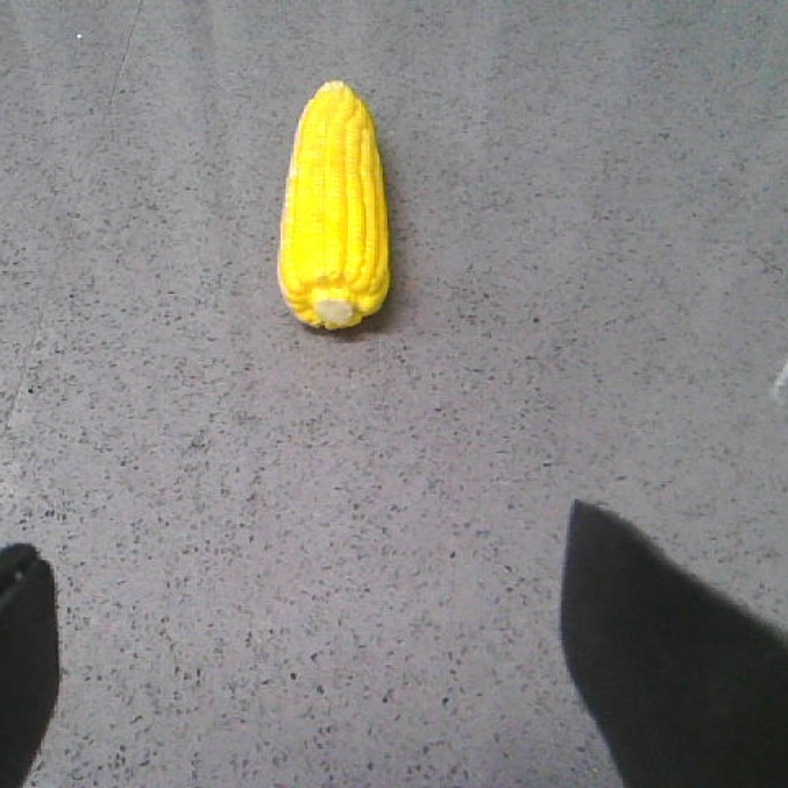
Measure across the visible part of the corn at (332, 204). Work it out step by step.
Physical size ≈ 4.8 cm
Opposite edges: (284, 204), (384, 204)
Size in pixels = 384 - 284 = 100 px
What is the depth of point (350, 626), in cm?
28.7
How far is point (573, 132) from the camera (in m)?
0.476
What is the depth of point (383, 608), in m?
0.290
